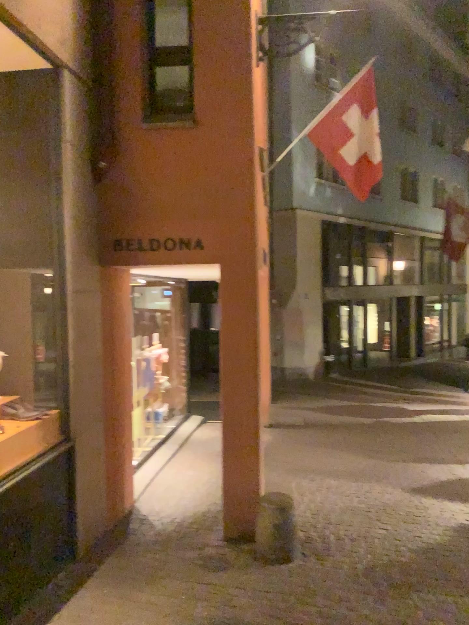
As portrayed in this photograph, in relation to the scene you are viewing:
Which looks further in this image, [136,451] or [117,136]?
[136,451]

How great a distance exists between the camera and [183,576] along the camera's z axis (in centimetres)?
340

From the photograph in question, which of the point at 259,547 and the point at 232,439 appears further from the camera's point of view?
the point at 232,439

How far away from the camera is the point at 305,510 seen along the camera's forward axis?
4.66 m

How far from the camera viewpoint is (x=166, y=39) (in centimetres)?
411

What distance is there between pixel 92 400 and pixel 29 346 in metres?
0.59

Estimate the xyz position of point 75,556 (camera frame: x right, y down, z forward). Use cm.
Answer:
(-105, 167, 348)

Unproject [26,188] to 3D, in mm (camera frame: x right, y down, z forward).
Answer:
(-1399, -797, 3531)

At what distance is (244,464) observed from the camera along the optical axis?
13.2 feet

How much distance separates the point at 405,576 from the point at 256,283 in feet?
7.38

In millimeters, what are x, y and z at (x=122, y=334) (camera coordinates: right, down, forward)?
(-895, 232, 4191)

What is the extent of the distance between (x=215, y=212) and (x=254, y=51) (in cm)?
122

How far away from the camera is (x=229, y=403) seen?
4.15 metres

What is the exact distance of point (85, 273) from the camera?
368 centimetres

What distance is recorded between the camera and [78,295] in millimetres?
3594

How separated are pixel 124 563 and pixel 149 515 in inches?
33.3

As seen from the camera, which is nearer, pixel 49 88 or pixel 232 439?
pixel 49 88

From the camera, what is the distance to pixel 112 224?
402 centimetres

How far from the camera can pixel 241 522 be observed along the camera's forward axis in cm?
404

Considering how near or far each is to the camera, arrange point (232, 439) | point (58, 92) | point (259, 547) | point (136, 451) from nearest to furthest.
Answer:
point (58, 92), point (259, 547), point (232, 439), point (136, 451)

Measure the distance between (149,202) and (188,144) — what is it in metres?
0.53

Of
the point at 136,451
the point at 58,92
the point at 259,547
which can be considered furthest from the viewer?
the point at 136,451

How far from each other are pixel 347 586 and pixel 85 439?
199cm
